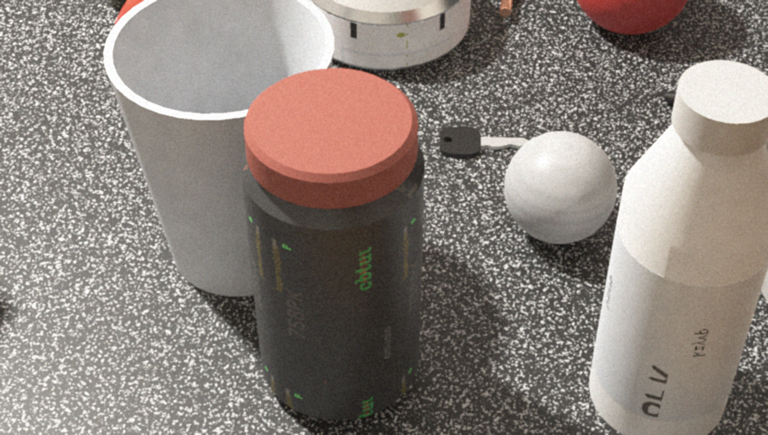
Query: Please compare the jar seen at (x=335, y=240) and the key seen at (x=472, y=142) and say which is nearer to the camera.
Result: the jar
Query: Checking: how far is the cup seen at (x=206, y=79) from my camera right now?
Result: 52.2 centimetres
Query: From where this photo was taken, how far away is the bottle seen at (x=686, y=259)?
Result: 40.4 centimetres
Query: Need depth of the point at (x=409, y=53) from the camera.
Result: 61.8 centimetres
